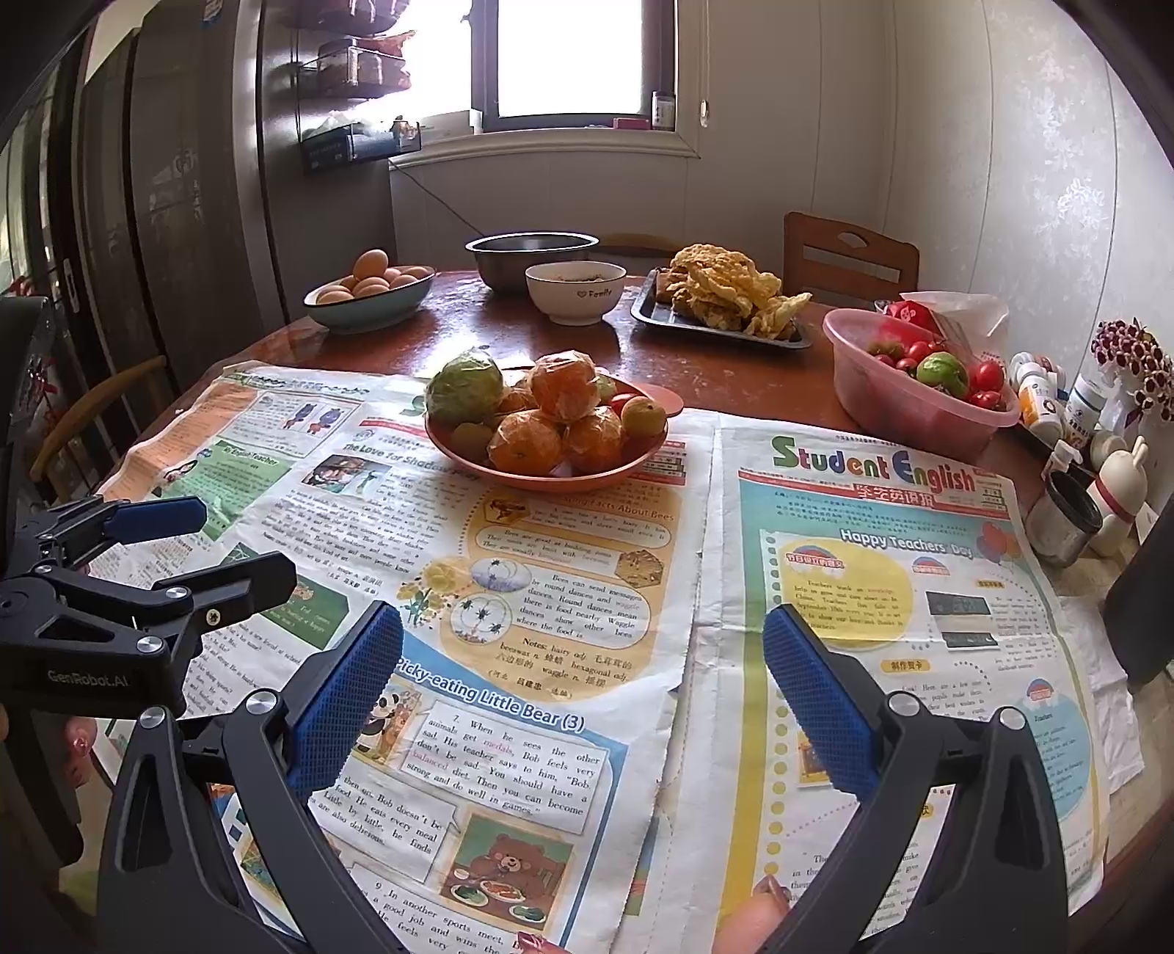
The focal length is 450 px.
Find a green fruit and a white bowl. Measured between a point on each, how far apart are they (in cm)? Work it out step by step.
Green fruit: pixel (467, 389), depth ≈ 25.8 cm
White bowl: pixel (572, 293), depth ≈ 43.5 cm
Difference in the image plane ≈ 15.2 cm
Depth difference = 43.5 - 25.8 = 17.7 cm
Distance = √(difference in the image plane² + depth difference²) = √(15.2² + 17.7²) = 23.3 cm
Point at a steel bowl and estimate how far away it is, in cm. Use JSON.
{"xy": [503, 256], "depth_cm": 51.4}
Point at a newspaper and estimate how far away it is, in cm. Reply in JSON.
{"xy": [486, 809], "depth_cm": 12.8}
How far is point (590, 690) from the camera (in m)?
0.169
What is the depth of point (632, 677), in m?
0.173
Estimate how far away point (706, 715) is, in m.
0.159
